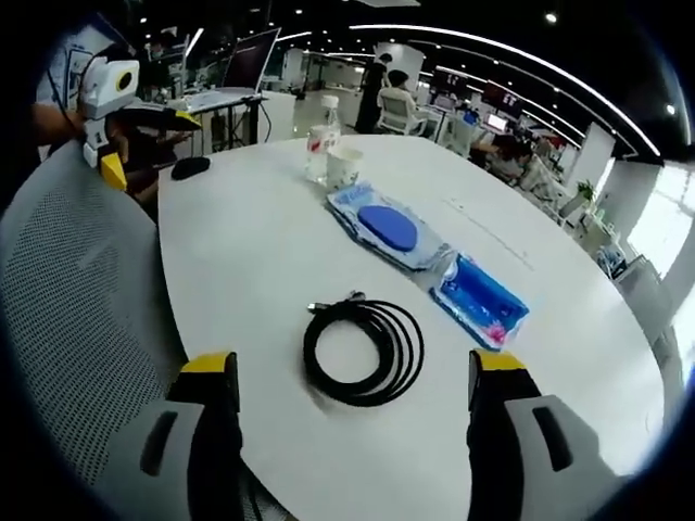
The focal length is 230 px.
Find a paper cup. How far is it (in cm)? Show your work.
Pixel: (343, 157)
Endpoints: (326, 166), (360, 170)
Size in the image = sqrt((360 - 326)^2 + (170 - 166)^2) = 34 px
Actual size ≈ 6.1 cm
Depth = focal length * actual size / size in the image = 230 * 6.1 / 34 = 41.3 cm
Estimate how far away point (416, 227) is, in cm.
37.8
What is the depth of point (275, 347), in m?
0.202
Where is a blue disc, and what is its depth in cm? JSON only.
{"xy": [387, 223], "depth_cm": 36.8}
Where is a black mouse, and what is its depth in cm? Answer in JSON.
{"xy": [187, 167], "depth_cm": 40.1}
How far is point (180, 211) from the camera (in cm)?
31.7
